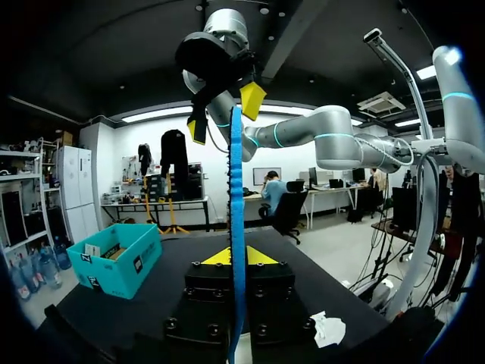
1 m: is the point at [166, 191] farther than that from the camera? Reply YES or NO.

YES

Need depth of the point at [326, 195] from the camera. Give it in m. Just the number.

3.63

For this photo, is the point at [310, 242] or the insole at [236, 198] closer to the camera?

insole at [236, 198]

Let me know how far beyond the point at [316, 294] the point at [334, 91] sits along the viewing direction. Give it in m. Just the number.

2.67

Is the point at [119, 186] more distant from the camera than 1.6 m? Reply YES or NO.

YES

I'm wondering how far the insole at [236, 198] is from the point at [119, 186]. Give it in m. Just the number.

3.86

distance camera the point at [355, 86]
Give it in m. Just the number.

2.62

